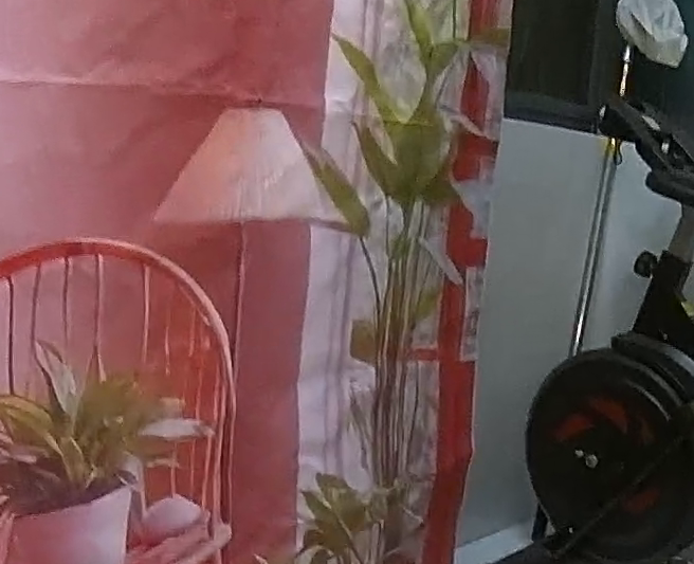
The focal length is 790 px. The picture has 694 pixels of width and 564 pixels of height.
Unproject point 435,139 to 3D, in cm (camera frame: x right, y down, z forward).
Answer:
(11.5, -19.7, 107.3)

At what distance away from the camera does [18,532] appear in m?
0.673

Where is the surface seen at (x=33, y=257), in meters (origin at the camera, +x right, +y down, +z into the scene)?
(-0.278, -0.031, 0.662)

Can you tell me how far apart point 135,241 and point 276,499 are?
0.389m

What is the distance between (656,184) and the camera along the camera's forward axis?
4.189ft

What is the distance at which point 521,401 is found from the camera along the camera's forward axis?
70.94 inches

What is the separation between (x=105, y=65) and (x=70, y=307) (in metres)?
0.219

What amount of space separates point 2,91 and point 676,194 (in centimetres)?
104.8

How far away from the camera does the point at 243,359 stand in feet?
2.880

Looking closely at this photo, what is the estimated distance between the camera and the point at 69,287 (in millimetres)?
694

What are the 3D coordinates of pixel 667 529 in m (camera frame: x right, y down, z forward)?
(0.633, 0.485, 1.425)

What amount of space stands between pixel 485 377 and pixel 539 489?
28.2 cm

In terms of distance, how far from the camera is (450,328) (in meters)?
1.170

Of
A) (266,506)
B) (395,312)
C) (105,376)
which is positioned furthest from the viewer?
(395,312)

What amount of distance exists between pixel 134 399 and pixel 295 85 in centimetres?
37.5

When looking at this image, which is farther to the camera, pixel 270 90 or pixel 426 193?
pixel 426 193

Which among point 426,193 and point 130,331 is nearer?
point 130,331

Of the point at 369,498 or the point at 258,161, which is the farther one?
the point at 369,498

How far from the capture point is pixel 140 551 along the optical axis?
78.7 cm

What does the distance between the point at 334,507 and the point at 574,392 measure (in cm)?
76.4

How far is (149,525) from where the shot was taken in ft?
2.612

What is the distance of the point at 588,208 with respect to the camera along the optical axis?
1.838m

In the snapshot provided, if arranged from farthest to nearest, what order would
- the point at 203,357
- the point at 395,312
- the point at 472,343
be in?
1. the point at 472,343
2. the point at 395,312
3. the point at 203,357
